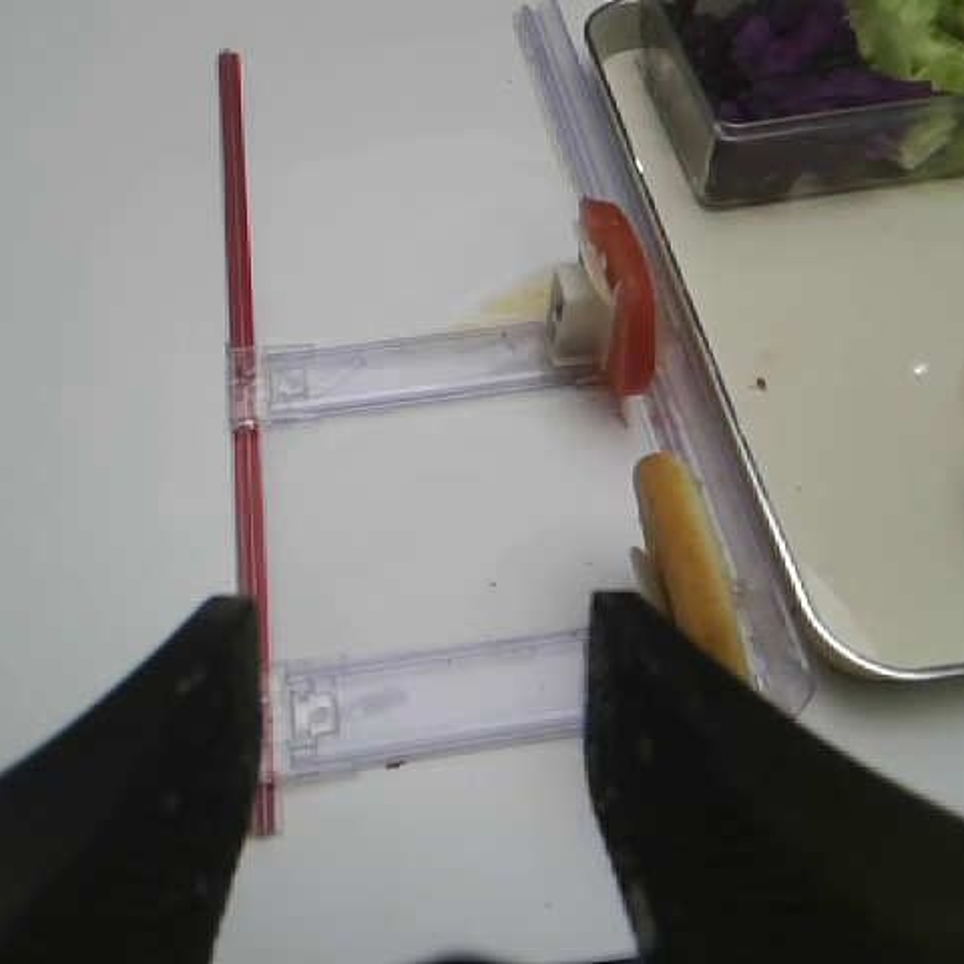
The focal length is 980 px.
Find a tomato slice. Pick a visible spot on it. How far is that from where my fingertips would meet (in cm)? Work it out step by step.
Where the fingertips would meet: at (426, 662), depth ~ 12.1 cm
Tomato slice: at (631, 352), depth ~ 36.3 cm
Ahead = object depth - fingertip depth = 36.3 - 12.1 = 24.2 cm
Right of the fingertips ~ 7.8 cm
Down from the fingertips ~ -5.9 cm
Straight-line distance = sqrt(ahead**2 + right**2 + down**2) = sqrt(24.2**2 + 7.8**2 + (-5.9)**2) = 26.1 cm
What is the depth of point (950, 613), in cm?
34.6
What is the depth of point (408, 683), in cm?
33.9
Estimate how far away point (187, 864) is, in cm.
8.9
